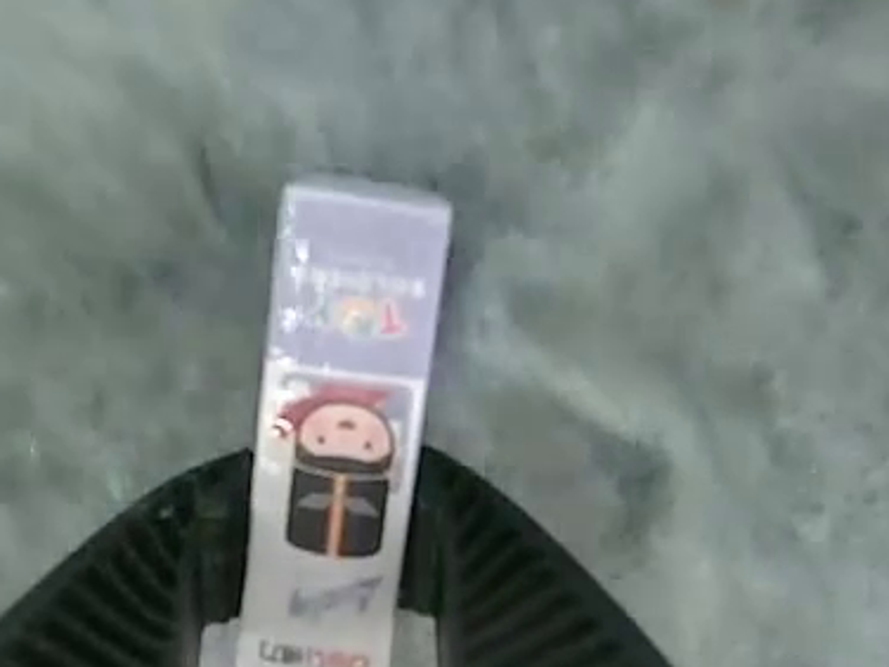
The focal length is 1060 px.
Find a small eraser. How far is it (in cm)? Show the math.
Position in the image: (362, 249)
Endpoints: (257, 460), (414, 482)
Size in pixels = sqrt((414 - 257)^2 + (482 - 460)^2) = 159 px
Real size ≈ 1.7 cm
Distance from the camera = focal length * real size / size in pixels = 1060 * 1.7 / 159 = 11.3 cm
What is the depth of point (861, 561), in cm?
13.6
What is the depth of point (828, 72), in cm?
11.4
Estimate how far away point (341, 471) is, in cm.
11.2
